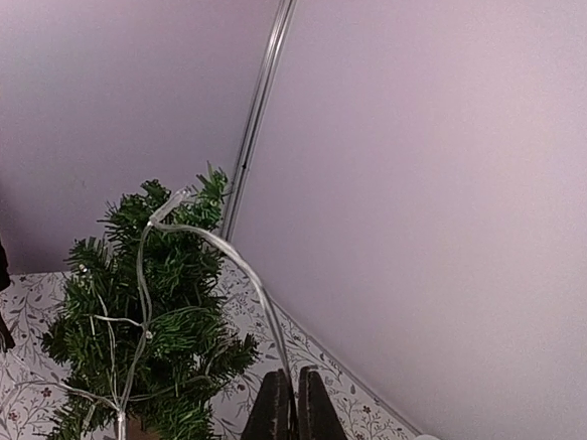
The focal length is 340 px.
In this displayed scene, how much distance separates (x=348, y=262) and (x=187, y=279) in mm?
492

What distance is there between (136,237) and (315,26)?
70.9cm

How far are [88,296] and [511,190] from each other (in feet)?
1.89

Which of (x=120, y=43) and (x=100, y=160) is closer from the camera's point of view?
(x=120, y=43)

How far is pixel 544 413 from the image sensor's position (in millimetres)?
411

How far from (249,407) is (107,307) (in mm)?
397

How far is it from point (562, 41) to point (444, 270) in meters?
0.44

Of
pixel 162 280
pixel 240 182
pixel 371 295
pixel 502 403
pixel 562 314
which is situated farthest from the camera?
pixel 240 182

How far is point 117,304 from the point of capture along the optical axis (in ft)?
0.86

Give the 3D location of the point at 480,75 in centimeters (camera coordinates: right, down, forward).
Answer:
(31.8, -24.2, 48.6)

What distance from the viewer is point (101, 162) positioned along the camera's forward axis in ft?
2.34

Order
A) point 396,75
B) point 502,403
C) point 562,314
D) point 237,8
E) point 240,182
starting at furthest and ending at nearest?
1. point 240,182
2. point 237,8
3. point 396,75
4. point 502,403
5. point 562,314

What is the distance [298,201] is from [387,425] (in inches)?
21.29

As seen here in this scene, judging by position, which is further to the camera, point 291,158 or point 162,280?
point 291,158

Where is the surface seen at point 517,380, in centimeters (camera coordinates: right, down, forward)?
(37.9, 27.4, 45.5)

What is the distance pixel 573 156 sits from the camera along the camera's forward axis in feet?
1.27

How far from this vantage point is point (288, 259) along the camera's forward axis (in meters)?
0.86

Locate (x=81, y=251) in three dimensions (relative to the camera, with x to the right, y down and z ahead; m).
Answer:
(-0.193, 0.030, 0.271)

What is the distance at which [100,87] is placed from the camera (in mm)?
632

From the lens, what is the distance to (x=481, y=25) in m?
0.47

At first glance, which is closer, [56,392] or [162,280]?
[162,280]

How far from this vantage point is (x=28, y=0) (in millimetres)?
435

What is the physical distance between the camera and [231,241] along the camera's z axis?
3.466 feet
